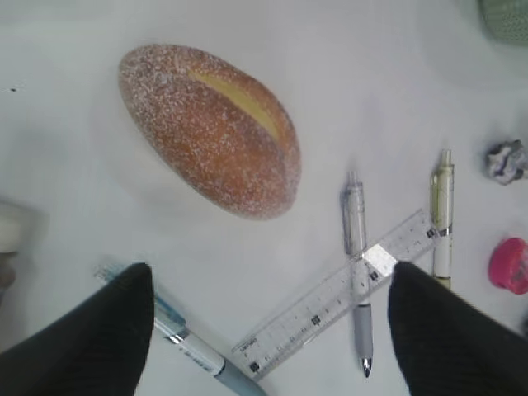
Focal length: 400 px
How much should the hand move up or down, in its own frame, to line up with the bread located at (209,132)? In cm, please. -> up: 3.0 cm
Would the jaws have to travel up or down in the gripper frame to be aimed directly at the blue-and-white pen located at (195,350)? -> down
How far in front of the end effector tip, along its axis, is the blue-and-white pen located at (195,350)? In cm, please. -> approx. 8.8 cm
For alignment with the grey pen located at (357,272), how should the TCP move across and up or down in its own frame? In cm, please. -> right: 6.0 cm and down: 8.3 cm
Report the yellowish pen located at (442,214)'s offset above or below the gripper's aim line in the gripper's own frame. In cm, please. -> down: 5.4 cm
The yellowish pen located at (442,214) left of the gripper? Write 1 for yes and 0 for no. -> 0
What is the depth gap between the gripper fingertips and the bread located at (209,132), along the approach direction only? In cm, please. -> approx. 7.5 cm
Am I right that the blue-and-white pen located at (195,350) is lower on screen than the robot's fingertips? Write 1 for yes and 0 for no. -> 1
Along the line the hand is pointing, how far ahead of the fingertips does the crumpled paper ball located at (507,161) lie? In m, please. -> approx. 0.200 m
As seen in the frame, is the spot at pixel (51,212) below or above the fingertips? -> above
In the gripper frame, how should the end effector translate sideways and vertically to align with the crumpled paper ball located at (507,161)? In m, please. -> right: 0.183 m and down: 0.024 m
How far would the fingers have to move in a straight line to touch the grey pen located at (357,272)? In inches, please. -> approx. 6.7 in
